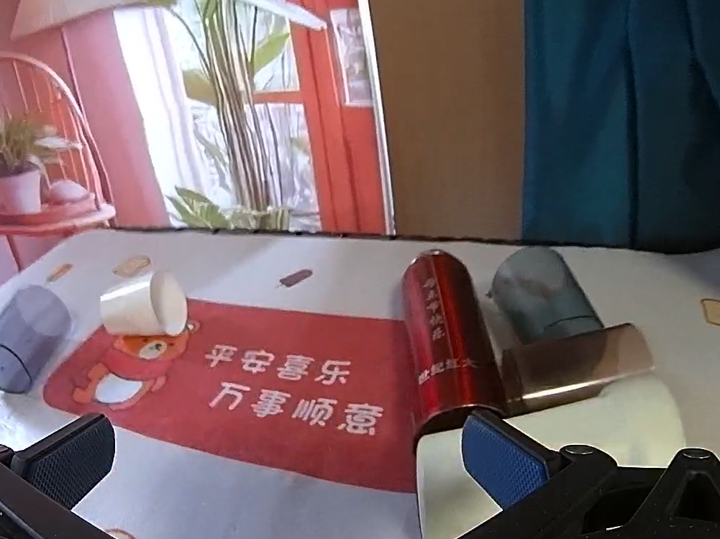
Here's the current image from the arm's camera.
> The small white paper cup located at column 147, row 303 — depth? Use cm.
47.3 centimeters.
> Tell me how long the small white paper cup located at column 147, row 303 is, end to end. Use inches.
3.3 inches.
